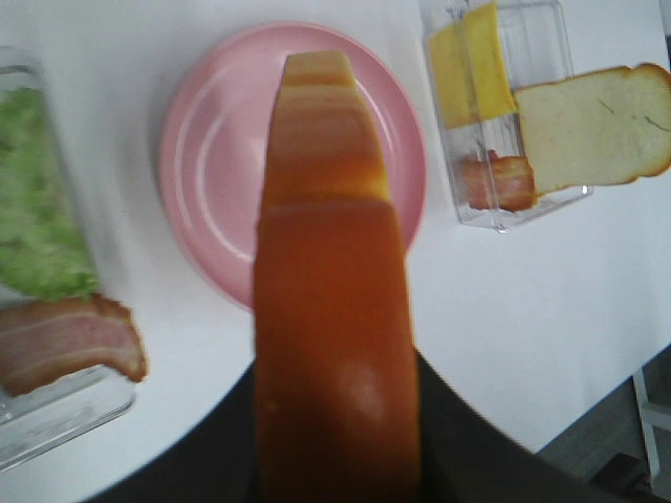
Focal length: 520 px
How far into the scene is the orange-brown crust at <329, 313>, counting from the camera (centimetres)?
6 cm.
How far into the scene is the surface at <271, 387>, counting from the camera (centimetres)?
6 cm.
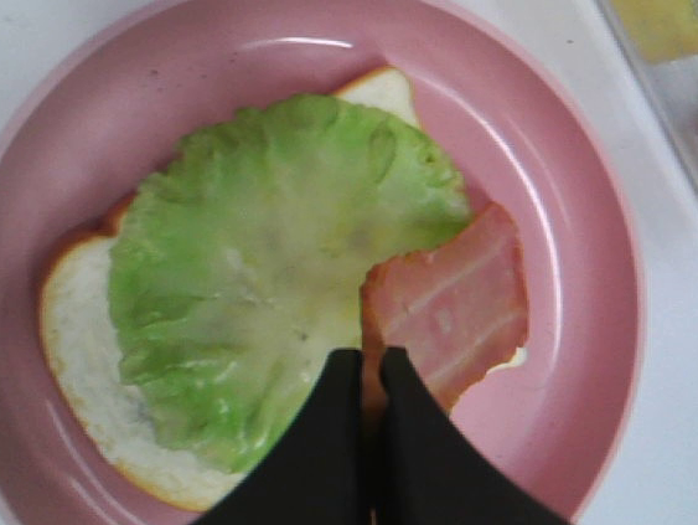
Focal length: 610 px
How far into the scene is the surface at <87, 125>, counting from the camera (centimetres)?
17 cm.
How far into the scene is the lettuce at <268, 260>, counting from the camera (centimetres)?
17 cm.
